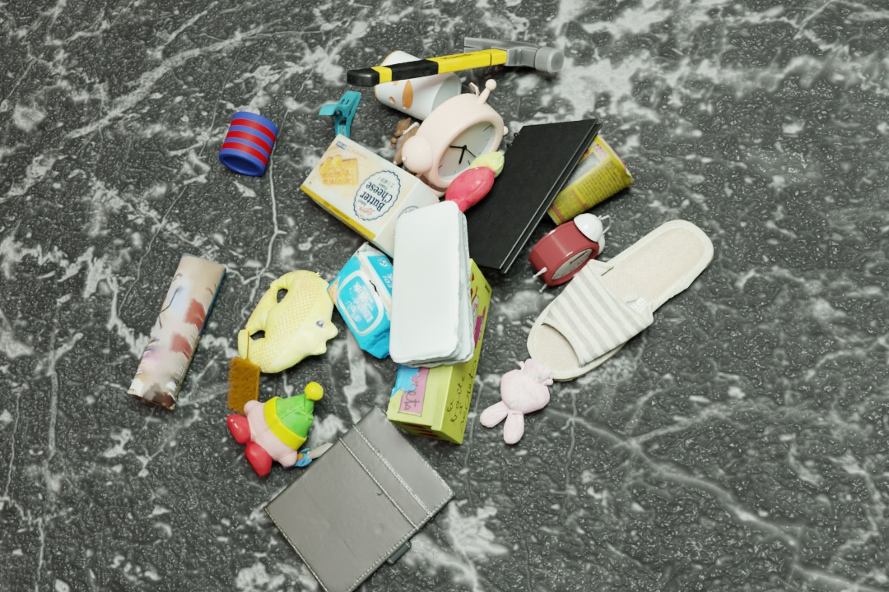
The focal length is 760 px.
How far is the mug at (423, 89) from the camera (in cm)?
113.8
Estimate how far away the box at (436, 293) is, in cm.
91.7
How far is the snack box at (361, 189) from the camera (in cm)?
107.9
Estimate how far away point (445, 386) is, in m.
0.93
